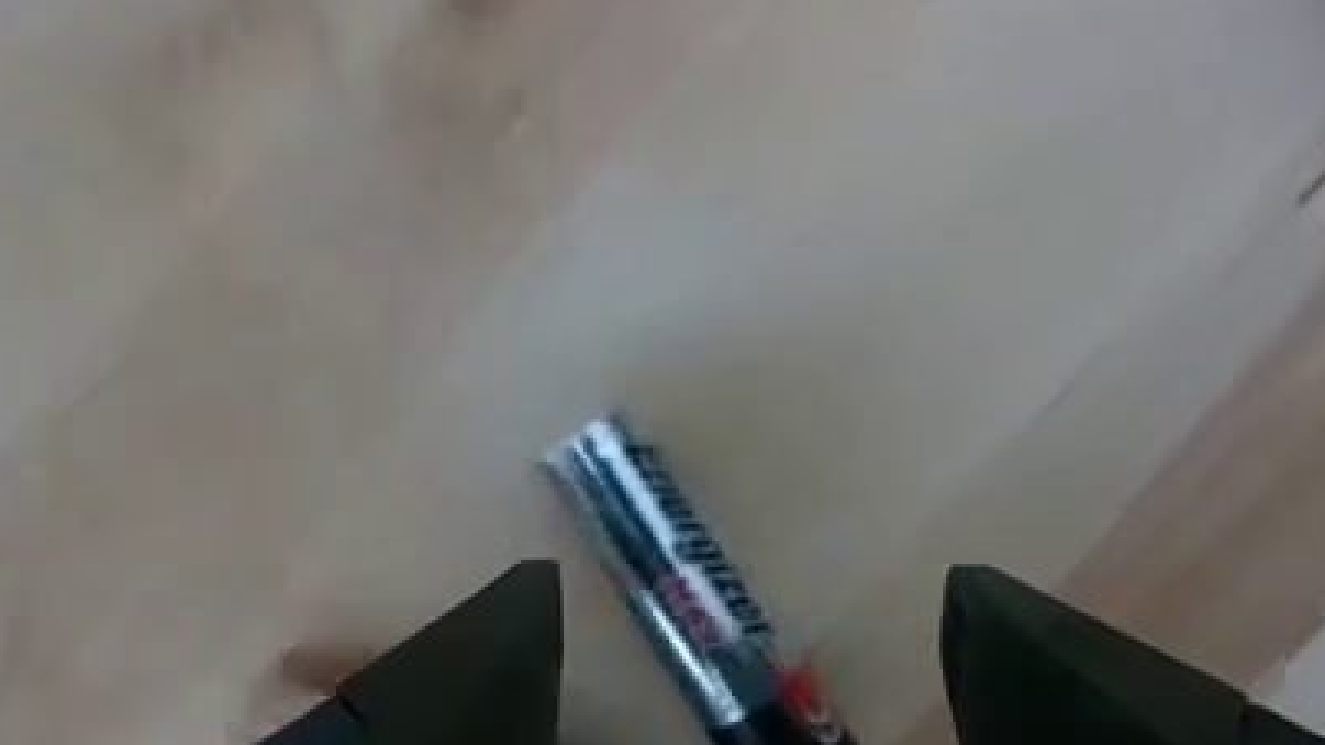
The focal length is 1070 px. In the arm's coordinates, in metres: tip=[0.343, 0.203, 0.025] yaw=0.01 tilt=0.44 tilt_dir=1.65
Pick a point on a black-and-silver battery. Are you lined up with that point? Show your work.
Black-and-silver battery: pixel (703, 664)
Spot straight below the gripper: (756, 607)
Error right in the picture ≈ -0.006 m
Error up in the picture ≈ -0.006 m
Picture right, in the arm's axes = (cos(yaw), sin(yaw)) = (cos(0.01), sin(0.01)) = (1.000, 0.010)
Picture up, in the arm's axes = (-sin(yaw), cos(yaw)) = (-0.010, 1.000)
Move = error right × picture right + error up × picture up = -0.006 × (1.000, 0.010) + (-0.006) × (-0.010, 1.000) = (-0.006, -0.006) m
Goal = tip + move = (0.343, 0.203) + (-0.006, -0.006) = (0.337, 0.197) m
Distance to move = √((-0.006)² + (-0.006)²) = 0.008 m
Lined up (within 0.02 m)? 0.008 < 0.02, so yes
